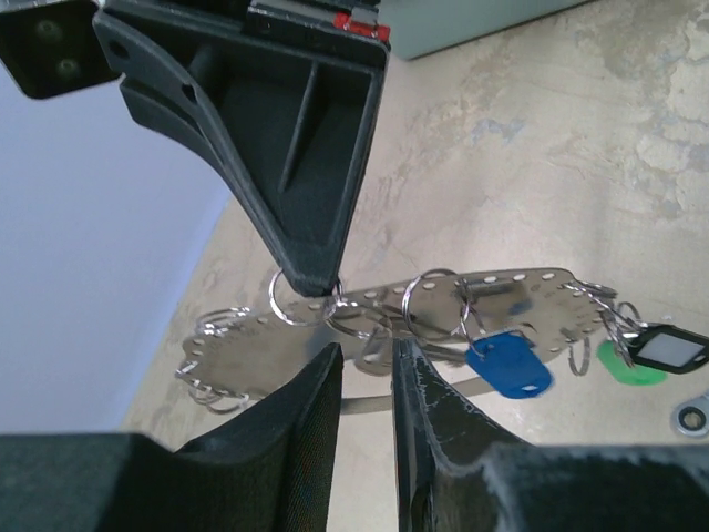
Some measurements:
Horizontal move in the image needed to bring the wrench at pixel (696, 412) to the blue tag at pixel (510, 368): left.
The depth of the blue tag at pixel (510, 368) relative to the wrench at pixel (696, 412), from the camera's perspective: closer.
